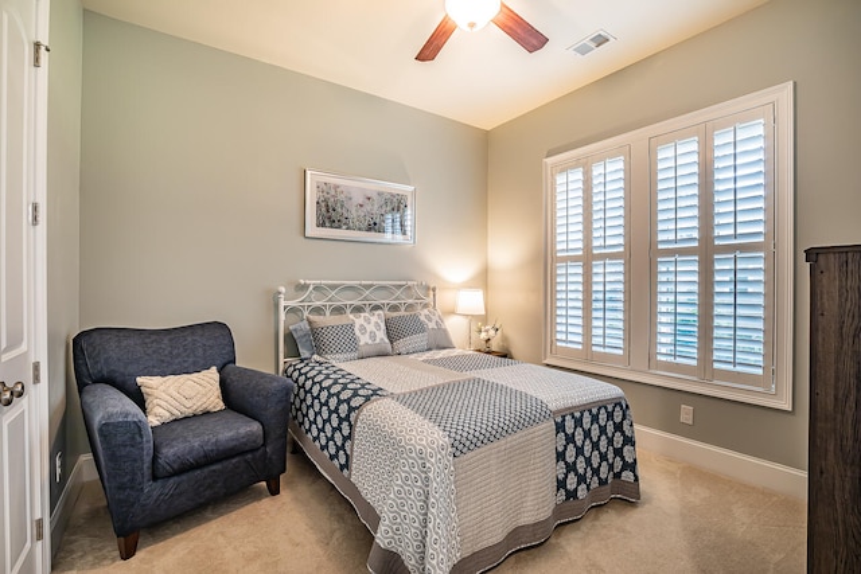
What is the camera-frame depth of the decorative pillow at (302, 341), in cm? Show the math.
Edge pixels: (297, 322), (311, 357)
Real span across the view ~ 29.9 cm
Span in the image = sqrt((311 - 297)**2 + (357 - 322)**2) = 38 px
Focal length ~ 400 px
Distance = focal length * real span / span in the image = 400 * 29.9 / 38 = 314.7 cm
